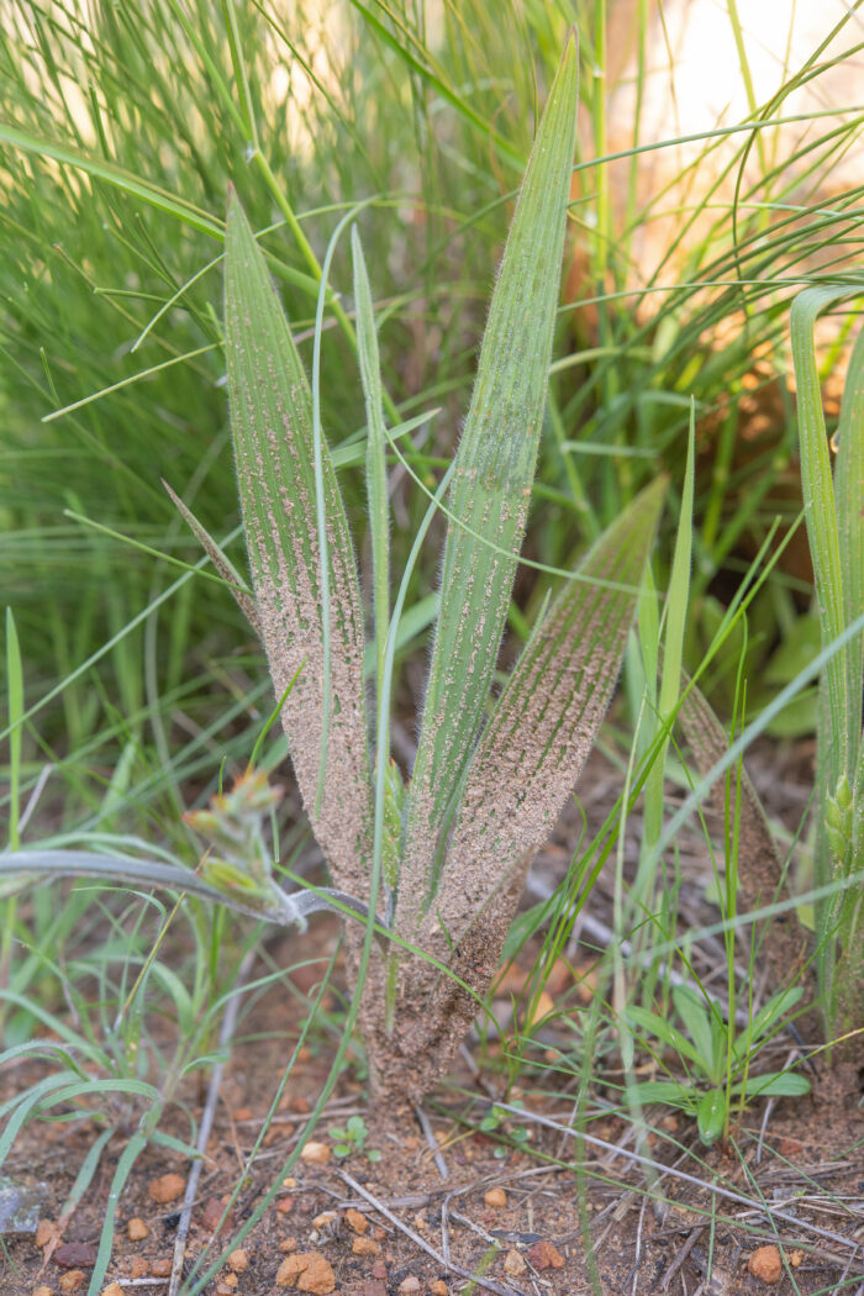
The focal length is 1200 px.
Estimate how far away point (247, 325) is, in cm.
20.3
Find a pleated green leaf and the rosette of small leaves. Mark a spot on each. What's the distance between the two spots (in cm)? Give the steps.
Pleated green leaf: at (490, 486), depth: about 20.5 cm
Rosette of small leaves: at (714, 1058), depth: about 21.7 cm
Difference in the image plane: about 11.0 cm
Depth difference = 21.7 - 20.5 = 1.2 cm
Straight-line distance = sqrt(difference in the image plane^2 + depth difference^2) = sqrt(11.0^2 + 1.2^2) = 11.1 cm
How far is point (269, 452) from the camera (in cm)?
20.8
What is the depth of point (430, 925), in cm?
21.4
